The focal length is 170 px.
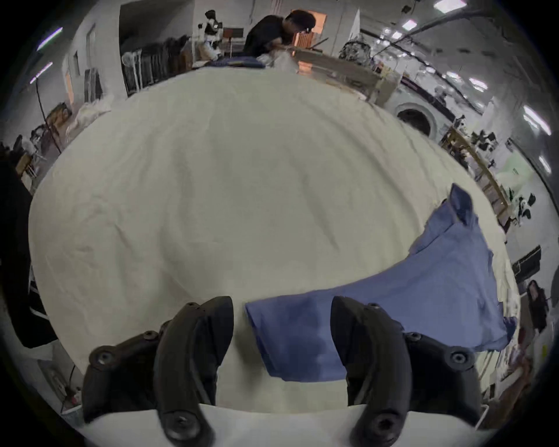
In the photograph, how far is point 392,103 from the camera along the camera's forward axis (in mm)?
886

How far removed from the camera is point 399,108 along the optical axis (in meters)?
0.895
